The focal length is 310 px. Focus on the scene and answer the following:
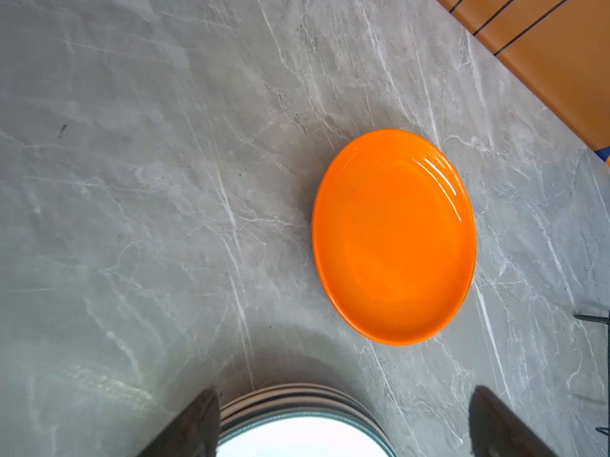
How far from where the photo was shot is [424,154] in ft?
0.792

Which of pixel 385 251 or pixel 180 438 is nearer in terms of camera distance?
pixel 180 438

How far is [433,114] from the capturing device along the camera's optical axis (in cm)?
28.2

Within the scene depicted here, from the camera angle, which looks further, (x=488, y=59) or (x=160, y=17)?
(x=488, y=59)

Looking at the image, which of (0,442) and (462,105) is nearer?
(0,442)

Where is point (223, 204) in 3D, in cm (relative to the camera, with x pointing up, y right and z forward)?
(1.5, -5.5, 22.3)

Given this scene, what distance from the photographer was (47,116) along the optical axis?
204 mm

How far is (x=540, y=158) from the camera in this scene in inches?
12.49

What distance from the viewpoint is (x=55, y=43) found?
209mm

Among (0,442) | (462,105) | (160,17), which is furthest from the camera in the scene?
(462,105)

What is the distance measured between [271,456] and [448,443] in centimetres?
16.6

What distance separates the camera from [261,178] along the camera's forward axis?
0.232m

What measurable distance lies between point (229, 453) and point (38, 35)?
0.252 m

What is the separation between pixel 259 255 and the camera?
8.87 inches

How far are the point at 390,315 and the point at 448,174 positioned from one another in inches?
4.76

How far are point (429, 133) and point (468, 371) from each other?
210 millimetres

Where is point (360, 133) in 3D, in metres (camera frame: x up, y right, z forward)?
(0.076, 0.049, 0.259)

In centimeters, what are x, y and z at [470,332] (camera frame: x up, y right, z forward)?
(-9.1, 15.5, 26.6)

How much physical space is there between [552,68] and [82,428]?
51.4cm

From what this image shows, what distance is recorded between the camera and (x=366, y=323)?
0.213 metres

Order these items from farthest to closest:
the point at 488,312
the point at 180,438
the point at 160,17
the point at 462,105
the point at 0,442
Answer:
the point at 462,105, the point at 488,312, the point at 160,17, the point at 0,442, the point at 180,438

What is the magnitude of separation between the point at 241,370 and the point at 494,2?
404 millimetres

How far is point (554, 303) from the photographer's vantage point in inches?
11.73
